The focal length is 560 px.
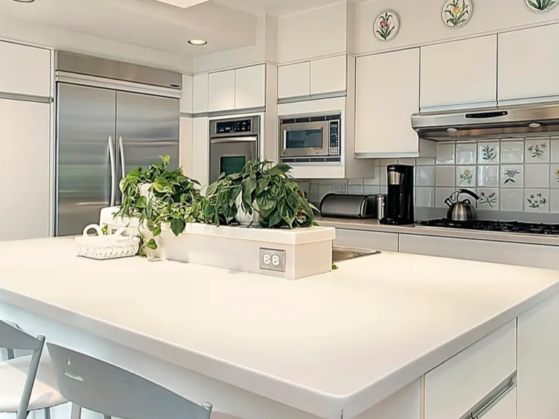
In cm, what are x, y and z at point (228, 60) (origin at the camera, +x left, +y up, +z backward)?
(39, 116, -439)

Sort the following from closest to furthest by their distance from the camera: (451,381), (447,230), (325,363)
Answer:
(325,363), (451,381), (447,230)

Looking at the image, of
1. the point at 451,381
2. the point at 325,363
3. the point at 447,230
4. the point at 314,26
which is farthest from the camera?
the point at 314,26

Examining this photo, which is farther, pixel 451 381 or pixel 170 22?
pixel 170 22

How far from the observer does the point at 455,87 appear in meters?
3.40

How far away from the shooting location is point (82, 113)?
385cm

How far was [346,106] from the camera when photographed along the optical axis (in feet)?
12.8

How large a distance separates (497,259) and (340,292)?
177 cm

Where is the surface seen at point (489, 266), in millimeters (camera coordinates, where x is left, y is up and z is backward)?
(-750, -205, -1959)

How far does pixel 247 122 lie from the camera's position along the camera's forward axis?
14.1 feet

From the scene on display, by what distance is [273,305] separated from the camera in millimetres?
1379

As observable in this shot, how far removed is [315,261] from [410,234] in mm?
1645

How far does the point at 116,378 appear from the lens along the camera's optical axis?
102 cm

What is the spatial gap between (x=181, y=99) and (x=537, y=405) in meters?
3.63

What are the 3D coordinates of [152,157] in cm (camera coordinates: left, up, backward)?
(95, 39, -428)

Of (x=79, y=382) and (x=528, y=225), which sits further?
(x=528, y=225)

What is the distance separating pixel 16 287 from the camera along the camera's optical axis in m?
1.62

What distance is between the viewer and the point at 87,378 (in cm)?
107

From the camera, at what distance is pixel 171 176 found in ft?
7.47

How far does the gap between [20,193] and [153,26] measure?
136 cm

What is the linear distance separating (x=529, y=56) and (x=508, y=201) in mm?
926

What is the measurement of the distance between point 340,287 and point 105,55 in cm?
304
